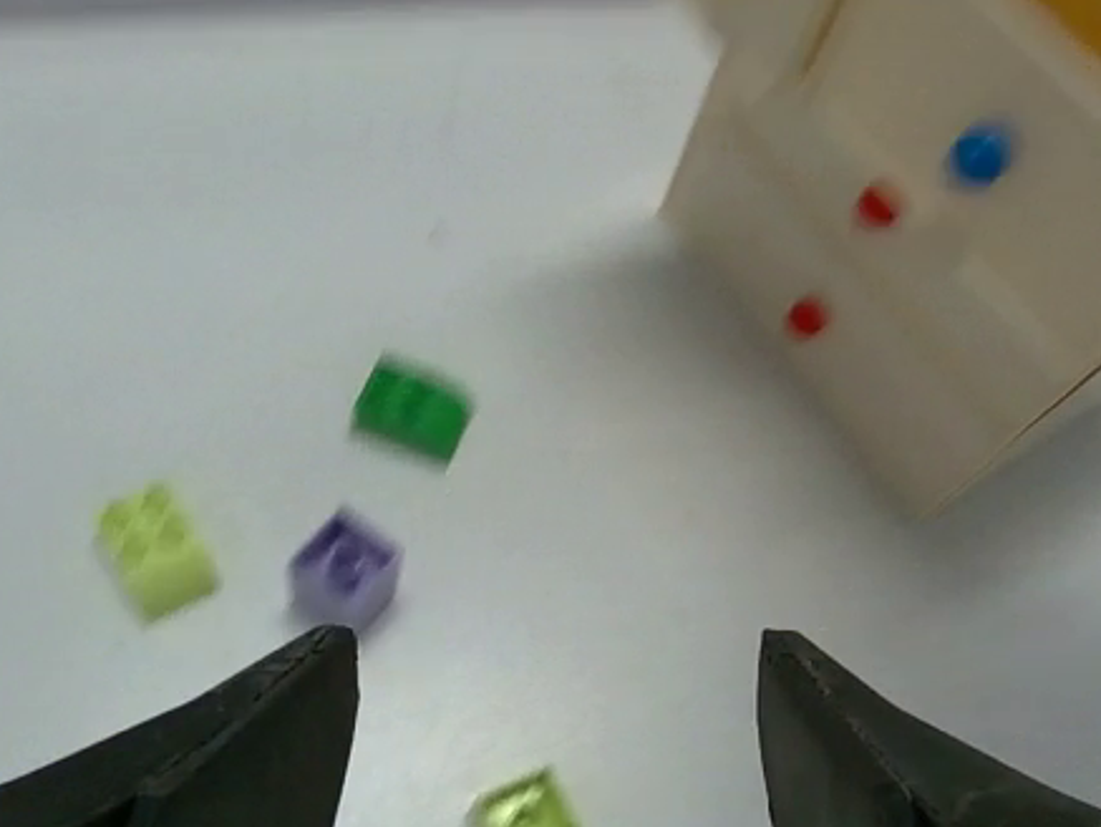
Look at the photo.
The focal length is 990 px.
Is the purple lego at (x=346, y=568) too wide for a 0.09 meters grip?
no
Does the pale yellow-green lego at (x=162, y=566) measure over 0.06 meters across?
no
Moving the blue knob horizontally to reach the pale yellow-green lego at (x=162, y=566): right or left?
left
